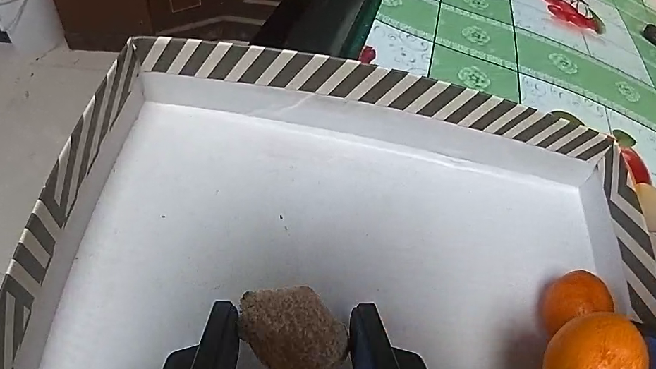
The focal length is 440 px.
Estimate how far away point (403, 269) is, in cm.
15.6
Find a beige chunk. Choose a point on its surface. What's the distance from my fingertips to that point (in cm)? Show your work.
Where the fingertips would meet: pixel (292, 327), depth ≈ 13.1 cm
Beige chunk: pixel (288, 327), depth ≈ 11.0 cm
Ahead = object depth - fingertip depth = 11.0 - 13.1 = -2.1 cm
Right of the fingertips ≈ -0.1 cm
Down from the fingertips ≈ -0.6 cm
Straight-line distance = √(ahead² + right² + down²) = √((-2.1)² + (-0.1)² + (-0.6)²) = 2.2 cm
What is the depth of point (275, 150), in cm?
17.8
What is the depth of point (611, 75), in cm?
24.9
